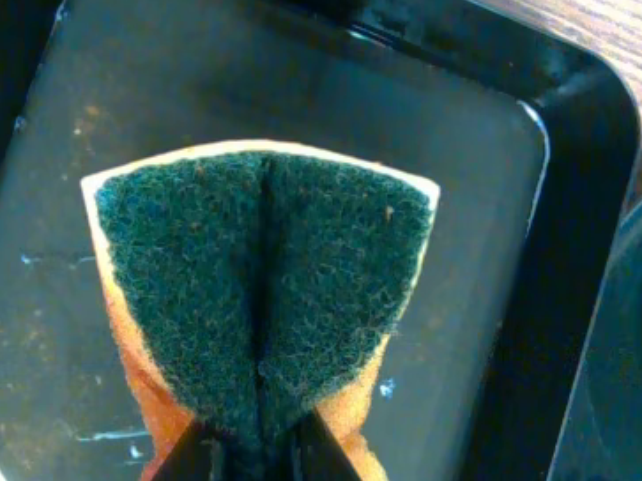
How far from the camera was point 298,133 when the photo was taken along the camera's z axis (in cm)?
19.2

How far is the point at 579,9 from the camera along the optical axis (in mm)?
231

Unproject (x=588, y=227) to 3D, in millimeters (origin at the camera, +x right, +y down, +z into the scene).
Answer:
(83, -4, 191)

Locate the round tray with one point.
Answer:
(621, 262)

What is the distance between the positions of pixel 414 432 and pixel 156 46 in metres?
0.155

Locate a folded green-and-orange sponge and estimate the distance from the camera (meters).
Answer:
(260, 278), 0.091 meters

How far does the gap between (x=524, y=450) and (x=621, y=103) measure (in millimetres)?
110

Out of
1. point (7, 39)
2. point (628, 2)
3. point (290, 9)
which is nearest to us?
point (7, 39)

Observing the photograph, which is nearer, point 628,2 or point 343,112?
point 343,112

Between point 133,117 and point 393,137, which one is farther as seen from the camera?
point 393,137

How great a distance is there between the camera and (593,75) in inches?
7.29

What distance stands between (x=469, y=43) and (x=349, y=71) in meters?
0.039

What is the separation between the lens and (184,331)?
0.084 m

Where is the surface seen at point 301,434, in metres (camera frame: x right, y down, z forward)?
(-0.003, 0.027, 0.080)

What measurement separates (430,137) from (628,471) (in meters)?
0.142

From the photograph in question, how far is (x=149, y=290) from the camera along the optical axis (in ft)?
0.281

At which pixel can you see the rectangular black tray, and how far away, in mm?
(596, 103), 192 mm

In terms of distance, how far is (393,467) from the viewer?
200mm

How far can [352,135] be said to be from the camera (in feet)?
0.647

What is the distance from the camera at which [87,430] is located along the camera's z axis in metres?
0.172
